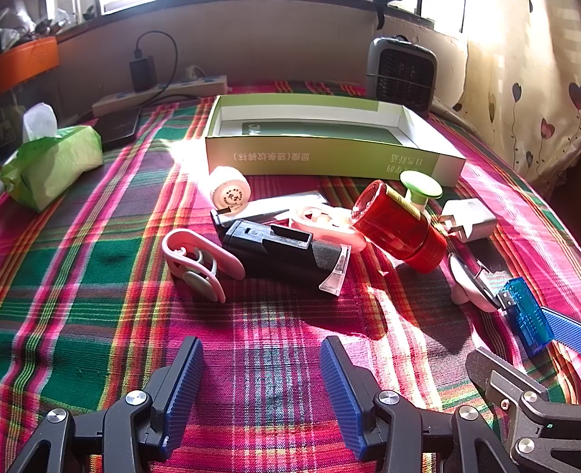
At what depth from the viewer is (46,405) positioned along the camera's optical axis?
7.7 cm

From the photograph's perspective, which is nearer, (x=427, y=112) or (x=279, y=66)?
(x=427, y=112)

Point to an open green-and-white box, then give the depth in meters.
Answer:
(334, 155), 0.219 meters

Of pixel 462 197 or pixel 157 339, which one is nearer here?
pixel 157 339

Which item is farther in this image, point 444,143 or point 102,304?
point 444,143

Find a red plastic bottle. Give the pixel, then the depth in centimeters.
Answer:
[398,225], 14.1 centimeters

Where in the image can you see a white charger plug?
[469,219]

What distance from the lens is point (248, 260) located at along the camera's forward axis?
144 mm

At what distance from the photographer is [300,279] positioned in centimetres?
14.0

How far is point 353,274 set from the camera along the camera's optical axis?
0.514 feet

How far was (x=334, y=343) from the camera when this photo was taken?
0.350 ft

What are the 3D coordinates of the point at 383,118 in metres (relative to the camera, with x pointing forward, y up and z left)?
(0.342, 0.161, -0.127)

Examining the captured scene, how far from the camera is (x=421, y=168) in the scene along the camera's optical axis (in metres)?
0.23

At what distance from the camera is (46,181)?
0.18m

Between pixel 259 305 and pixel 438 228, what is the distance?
15.0 centimetres

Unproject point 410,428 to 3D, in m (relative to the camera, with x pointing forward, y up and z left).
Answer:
(0.059, -0.051, -0.035)

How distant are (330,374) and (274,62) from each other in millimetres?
583

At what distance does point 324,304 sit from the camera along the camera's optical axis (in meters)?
0.14

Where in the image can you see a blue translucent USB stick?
(528, 315)

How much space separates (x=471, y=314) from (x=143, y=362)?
183 mm

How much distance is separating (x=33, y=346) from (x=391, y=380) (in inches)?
7.52

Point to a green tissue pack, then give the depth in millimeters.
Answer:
(51,166), 185 millimeters
